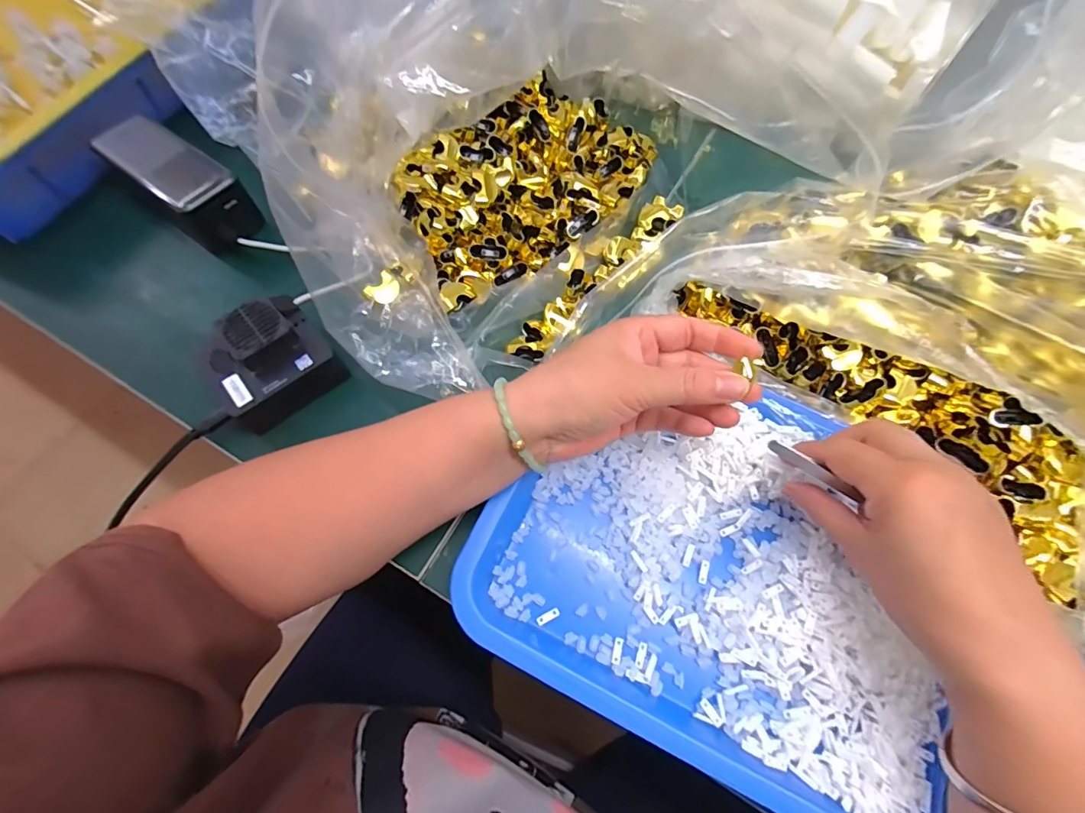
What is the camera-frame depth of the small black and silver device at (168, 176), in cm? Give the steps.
Edges: (113, 126), (252, 236)
Physical size across the view ≈ 14.9 cm
Size in pixels = √((252 − 113)² + (236 − 126)²) = 177 px
Focal length ≈ 470 px
Depth = focal length × physical size ÷ size in pixels = 470 × 14.9 ÷ 177 = 39.6 cm
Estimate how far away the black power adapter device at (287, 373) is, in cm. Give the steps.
Edges: (221, 408), (327, 340)
Physical size across the view ≈ 9.0 cm
Size in pixels = √((327 − 221)² + (408 − 340)²) = 126 px
Depth = focal length × physical size ÷ size in pixels = 470 × 9.0 ÷ 126 = 33.6 cm
